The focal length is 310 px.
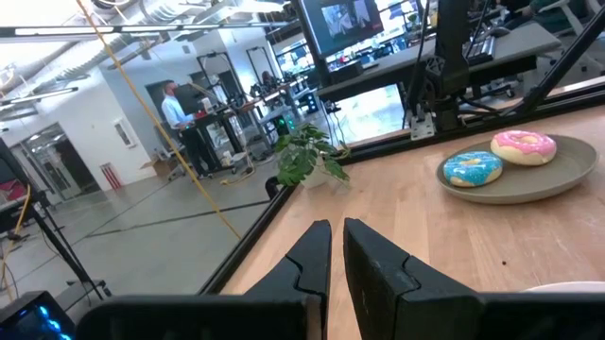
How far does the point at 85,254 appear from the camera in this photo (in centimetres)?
320.6

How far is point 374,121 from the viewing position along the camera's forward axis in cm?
315.5

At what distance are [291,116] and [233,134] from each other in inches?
35.66

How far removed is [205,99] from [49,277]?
262.5 cm

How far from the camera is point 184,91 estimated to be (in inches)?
162.76

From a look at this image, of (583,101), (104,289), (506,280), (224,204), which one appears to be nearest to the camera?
(506,280)

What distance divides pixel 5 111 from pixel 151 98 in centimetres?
212.6

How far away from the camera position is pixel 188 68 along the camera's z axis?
482.0cm

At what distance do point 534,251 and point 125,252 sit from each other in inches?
128.08

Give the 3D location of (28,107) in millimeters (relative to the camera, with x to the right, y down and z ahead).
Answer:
(-4189, -1004, 4594)

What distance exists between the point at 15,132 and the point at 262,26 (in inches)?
161.30

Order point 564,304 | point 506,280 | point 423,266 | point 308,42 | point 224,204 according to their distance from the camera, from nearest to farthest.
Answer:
point 564,304 < point 423,266 < point 506,280 < point 308,42 < point 224,204

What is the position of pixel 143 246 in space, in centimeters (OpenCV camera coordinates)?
(-151.0, 68.1, 284.1)

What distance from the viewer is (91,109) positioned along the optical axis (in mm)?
4746

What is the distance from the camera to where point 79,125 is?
15.682ft

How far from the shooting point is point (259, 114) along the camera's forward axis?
441.6 centimetres

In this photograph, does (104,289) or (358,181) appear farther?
(104,289)

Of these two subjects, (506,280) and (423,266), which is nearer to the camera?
(423,266)

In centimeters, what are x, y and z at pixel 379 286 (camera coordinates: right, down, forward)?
(1.7, 2.5, 6.8)

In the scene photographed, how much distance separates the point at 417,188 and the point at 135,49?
5.222 meters

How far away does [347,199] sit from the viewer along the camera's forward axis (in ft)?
1.868

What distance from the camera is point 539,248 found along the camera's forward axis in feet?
1.026

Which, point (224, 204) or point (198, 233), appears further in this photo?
point (224, 204)
